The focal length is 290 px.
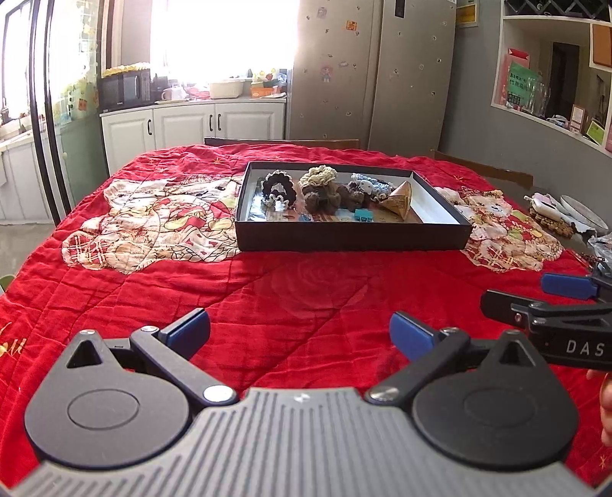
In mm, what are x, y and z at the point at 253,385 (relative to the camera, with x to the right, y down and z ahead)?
(-36, 107, 191)

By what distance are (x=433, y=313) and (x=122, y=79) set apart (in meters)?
2.15

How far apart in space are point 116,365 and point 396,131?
1.66 m

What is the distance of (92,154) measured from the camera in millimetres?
1663

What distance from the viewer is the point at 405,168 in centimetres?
65.5

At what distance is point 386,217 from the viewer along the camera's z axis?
41.7 cm

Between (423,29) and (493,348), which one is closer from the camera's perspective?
(493,348)

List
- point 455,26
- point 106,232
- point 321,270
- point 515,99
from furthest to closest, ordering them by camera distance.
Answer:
point 455,26, point 515,99, point 106,232, point 321,270

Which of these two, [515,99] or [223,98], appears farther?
[223,98]

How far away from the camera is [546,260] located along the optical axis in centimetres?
35.4

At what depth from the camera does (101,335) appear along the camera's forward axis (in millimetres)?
204

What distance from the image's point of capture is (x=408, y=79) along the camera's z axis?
1.30m

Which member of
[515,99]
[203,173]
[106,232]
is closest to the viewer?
[106,232]

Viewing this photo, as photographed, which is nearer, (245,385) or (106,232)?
(245,385)

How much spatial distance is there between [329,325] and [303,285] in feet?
0.19

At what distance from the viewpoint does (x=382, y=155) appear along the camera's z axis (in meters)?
0.70

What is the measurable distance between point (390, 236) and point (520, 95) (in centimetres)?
126.7

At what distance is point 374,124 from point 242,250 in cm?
137.2

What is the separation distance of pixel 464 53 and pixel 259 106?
133.5 cm

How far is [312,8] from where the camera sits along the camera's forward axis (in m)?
1.06

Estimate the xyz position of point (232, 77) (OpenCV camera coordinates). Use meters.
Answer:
(-0.507, -1.189, 1.761)

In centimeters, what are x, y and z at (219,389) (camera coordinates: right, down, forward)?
(-2.1, 3.7, 6.2)

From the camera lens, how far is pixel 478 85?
1151mm
